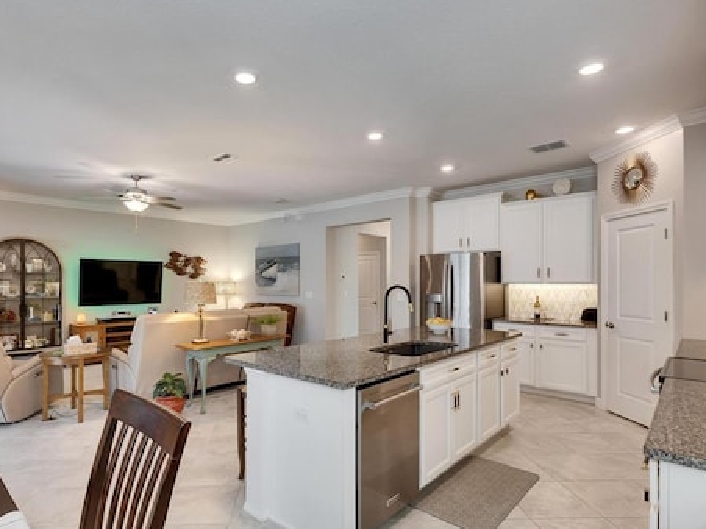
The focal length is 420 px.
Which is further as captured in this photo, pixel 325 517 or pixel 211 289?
pixel 211 289

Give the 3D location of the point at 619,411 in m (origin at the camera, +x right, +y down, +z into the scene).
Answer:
(2.54, 1.42, 4.26)

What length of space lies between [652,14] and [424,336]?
7.98 feet

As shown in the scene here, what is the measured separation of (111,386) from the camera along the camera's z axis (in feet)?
14.7

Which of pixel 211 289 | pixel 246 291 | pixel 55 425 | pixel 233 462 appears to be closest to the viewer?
pixel 233 462

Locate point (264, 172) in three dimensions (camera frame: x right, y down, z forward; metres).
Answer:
(-1.07, -1.09, 4.89)

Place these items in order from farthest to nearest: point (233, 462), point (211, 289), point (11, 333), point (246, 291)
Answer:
point (246, 291) → point (11, 333) → point (211, 289) → point (233, 462)

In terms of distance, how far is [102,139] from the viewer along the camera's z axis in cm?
364

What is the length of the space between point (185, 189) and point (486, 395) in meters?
4.63

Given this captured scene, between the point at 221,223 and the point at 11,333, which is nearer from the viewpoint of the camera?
the point at 11,333

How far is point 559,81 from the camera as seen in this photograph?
9.54ft

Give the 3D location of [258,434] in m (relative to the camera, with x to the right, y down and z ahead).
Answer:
(-0.55, 0.98, 2.33)

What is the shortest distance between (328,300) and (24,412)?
14.4 ft

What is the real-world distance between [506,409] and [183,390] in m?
2.96

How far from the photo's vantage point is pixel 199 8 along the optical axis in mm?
1961

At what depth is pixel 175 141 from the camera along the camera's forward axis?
3.74 metres

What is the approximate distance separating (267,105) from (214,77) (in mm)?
510

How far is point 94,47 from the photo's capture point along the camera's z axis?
7.29 feet

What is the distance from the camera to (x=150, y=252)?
7.39 meters

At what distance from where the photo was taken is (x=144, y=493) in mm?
1009

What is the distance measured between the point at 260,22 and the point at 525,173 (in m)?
4.13

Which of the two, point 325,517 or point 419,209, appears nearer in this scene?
point 325,517

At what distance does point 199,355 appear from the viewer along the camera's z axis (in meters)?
4.21
